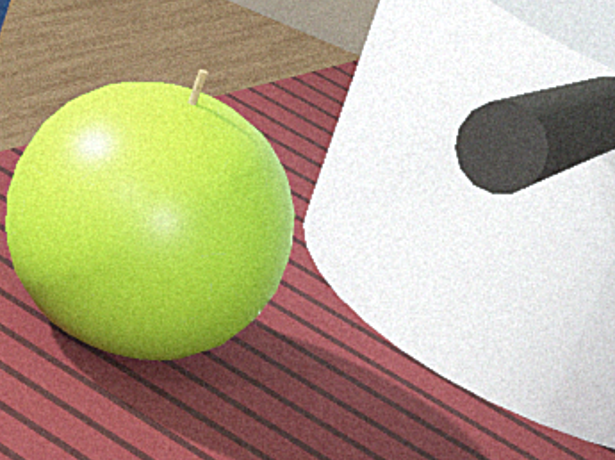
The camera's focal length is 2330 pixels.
### What's the camera depth reading for the spot at column 500, row 139? Round it. Tell me briefly.
Around 53 centimetres.

### What depth does the camera see the spot at column 287, row 296 at? Round it. Answer in a sentence.
It's roughly 75 centimetres from the lens.

### Judging by depth only, is the spot at column 460, row 195 nearer to the viewer than the spot at column 314, row 123?
yes

### Camera distance of the spot at column 366, row 243? Round it. Tell me briefly.
Close to 76 centimetres.

### depth of the spot at column 471, row 191
Round it. Tell me briefly.
Roughly 72 centimetres from the viewpoint.

